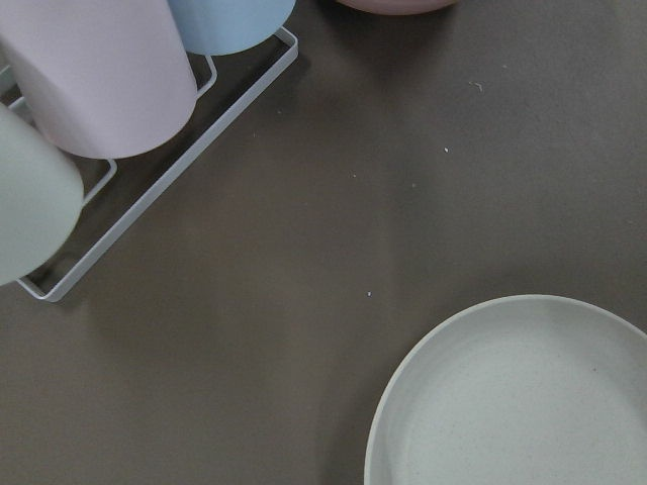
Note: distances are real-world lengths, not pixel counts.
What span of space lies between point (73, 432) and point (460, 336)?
0.747ft

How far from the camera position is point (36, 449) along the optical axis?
0.858ft

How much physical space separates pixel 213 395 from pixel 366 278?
0.375 feet

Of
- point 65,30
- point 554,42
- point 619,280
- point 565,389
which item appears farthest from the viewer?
point 554,42

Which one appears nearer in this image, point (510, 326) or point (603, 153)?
point (510, 326)

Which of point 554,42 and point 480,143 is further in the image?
point 554,42

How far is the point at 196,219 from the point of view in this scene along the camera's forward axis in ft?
0.974

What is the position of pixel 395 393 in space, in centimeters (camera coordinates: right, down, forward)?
(3.9, 8.2, 25.9)

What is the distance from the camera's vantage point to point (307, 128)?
0.315 metres

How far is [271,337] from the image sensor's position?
0.282 metres

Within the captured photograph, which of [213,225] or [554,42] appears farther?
[554,42]

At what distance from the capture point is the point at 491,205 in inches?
12.15

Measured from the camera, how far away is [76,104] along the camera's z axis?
7.38 inches

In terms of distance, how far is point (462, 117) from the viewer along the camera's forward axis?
0.322 m

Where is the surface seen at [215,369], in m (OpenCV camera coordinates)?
(-0.064, 0.073, 0.277)

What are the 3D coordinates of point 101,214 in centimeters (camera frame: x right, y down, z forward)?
(-13.9, -1.9, 29.3)

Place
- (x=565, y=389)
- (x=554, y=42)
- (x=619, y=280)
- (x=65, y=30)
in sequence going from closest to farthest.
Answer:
(x=65, y=30) → (x=565, y=389) → (x=619, y=280) → (x=554, y=42)

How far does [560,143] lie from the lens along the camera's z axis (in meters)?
0.321

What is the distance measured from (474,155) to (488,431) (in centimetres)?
17.5

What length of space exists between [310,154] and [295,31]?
0.307 ft

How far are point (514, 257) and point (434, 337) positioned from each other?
8.5 cm

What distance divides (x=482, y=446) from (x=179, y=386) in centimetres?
17.8

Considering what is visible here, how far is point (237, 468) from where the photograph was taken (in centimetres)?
26.5
